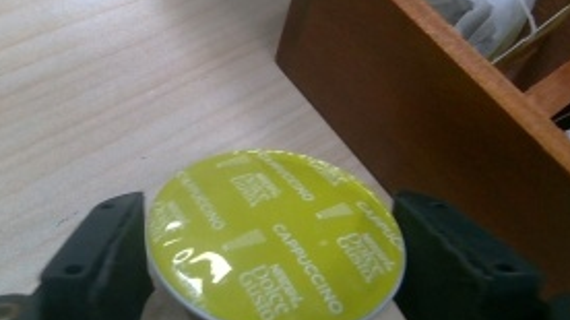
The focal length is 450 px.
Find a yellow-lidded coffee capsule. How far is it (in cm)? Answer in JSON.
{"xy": [273, 242], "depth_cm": 7.7}
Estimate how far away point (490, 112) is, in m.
0.094
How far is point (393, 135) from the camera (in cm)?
12.3
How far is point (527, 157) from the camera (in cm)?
9.2
